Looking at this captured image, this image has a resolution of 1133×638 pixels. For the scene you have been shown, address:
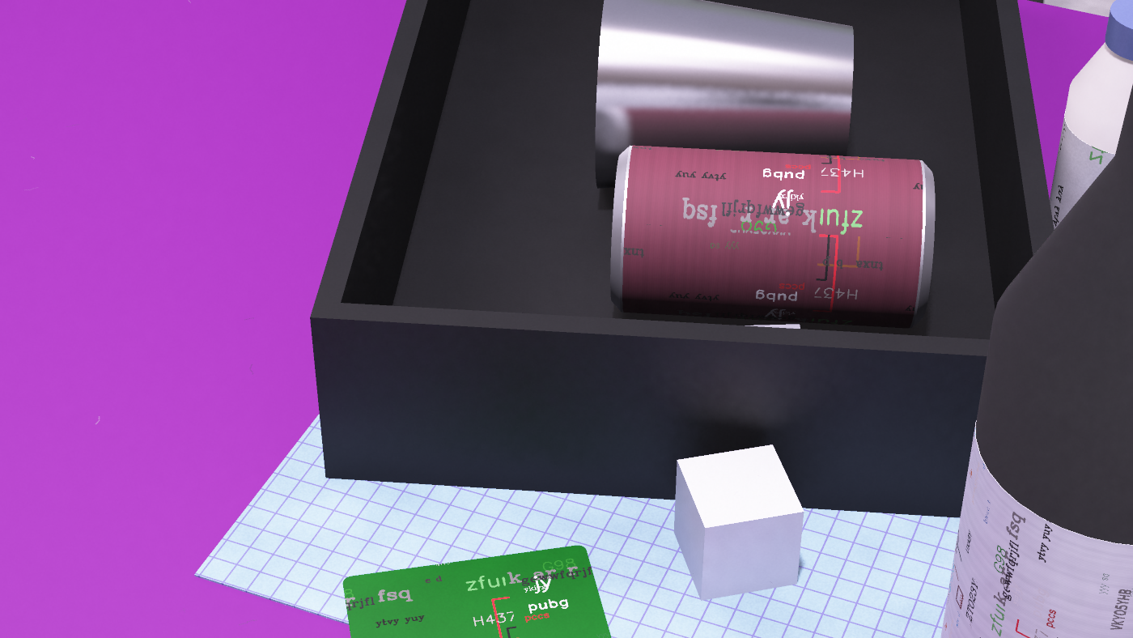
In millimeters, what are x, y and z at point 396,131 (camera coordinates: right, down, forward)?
(-67, -74, 818)

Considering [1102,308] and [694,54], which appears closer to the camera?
[1102,308]

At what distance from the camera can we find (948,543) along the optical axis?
0.73 metres

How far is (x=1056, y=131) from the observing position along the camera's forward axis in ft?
3.09

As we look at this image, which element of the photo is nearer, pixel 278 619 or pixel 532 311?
pixel 278 619

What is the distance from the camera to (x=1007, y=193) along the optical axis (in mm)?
816

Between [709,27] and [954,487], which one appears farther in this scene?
[709,27]

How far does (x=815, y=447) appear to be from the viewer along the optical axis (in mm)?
727

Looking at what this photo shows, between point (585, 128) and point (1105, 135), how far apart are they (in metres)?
0.24

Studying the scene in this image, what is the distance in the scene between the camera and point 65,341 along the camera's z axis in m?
0.82

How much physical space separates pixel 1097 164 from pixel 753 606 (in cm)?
23.4

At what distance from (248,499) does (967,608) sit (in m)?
0.29

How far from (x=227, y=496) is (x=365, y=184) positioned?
12.7cm

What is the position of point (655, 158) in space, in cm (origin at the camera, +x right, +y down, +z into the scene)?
(3.5, -6.2, 80.0)

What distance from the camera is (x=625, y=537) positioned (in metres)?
0.73

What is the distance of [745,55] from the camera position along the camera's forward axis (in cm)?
84.5

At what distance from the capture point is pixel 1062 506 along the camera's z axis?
1.704ft
